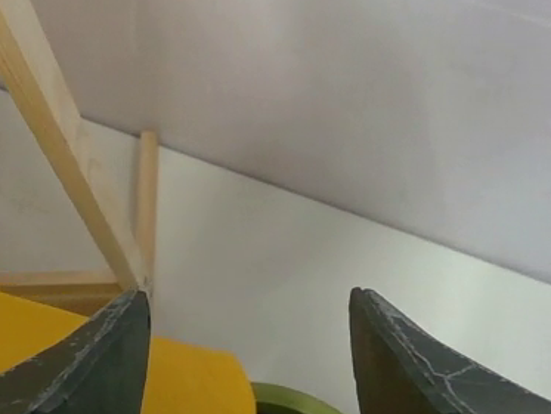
Question: In three-dimensional space, how far apart are the spot at (186,210) and the spot at (67,368), in millimeters? No need to be exact. Digits only.
Answer: 423

Question: Which is more close to camera, the spot at (129,399) or the spot at (186,210)?
Answer: spot at (129,399)

Question: distance from the spot at (276,108) to the spot at (355,213), in millimeters? No need to be exact. Digits only.
Answer: 124

Question: Could you estimate how much farther the spot at (486,197) is from the camera than the spot at (67,368), in millimeters? No need to be exact. Digits only.
Answer: 339

